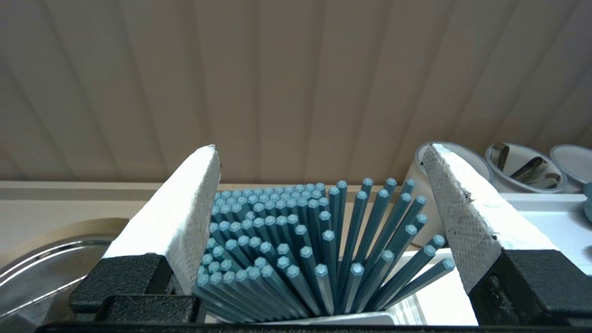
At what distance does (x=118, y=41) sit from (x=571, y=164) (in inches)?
26.11

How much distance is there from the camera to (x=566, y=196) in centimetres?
40.0

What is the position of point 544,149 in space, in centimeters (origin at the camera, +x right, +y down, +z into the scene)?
(43.3, -4.1, 51.7)

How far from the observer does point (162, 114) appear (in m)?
0.43

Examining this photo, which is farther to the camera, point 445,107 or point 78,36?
point 445,107

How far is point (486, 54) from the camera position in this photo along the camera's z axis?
395 mm

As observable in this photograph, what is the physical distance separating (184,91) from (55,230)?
299 millimetres

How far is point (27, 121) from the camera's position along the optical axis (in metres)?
0.43

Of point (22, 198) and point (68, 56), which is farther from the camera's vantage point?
point (22, 198)

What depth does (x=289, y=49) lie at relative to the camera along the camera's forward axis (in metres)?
0.38

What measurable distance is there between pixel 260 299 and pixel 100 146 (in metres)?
0.40

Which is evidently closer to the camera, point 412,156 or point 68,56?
point 68,56

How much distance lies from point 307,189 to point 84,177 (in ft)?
1.52

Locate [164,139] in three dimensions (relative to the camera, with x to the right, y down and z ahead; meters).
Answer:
(-0.198, -0.050, 0.463)

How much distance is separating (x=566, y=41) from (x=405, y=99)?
0.687ft

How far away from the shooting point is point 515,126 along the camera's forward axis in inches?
18.90

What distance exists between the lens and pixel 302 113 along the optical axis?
443 mm

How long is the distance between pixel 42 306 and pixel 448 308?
18.86 inches

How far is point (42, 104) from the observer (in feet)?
1.35

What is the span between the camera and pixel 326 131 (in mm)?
468

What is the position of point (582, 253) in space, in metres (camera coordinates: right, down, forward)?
(0.348, 0.097, 0.360)
